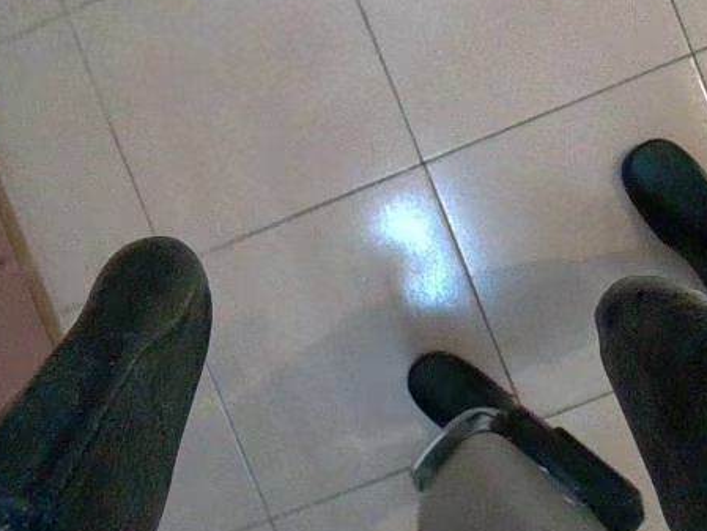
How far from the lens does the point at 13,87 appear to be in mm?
639

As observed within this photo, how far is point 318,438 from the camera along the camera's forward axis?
2.098ft

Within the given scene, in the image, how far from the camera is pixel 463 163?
24.53 inches

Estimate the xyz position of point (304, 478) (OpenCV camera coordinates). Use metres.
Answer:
(-0.049, 0.215, 0.645)

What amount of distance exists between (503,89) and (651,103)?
14.2 cm

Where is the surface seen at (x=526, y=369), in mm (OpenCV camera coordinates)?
(171, 102, 627)

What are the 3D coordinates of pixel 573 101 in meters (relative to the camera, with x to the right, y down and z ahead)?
(0.213, -0.158, 0.616)

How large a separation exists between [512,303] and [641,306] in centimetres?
54.4

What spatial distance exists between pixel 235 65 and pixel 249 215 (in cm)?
14.6

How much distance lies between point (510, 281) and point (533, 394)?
114 millimetres

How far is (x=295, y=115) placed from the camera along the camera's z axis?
0.628 metres

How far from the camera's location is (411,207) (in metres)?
0.626

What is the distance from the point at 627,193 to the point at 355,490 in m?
0.399

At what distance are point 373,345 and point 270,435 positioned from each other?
0.453 ft

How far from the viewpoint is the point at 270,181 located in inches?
24.86

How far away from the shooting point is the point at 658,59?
608 millimetres

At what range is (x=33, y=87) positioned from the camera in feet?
2.097

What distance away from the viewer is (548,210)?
24.46 inches
